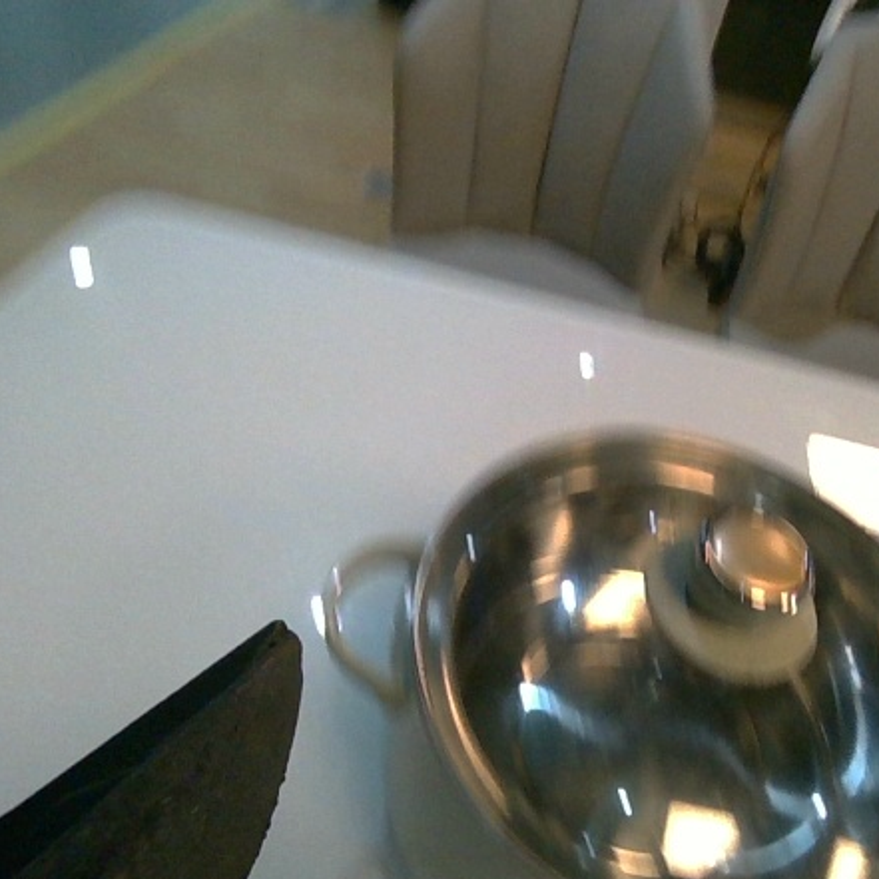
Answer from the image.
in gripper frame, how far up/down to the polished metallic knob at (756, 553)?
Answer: 96 millimeters down
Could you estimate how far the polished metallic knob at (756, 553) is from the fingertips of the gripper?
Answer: approximately 201 millimeters
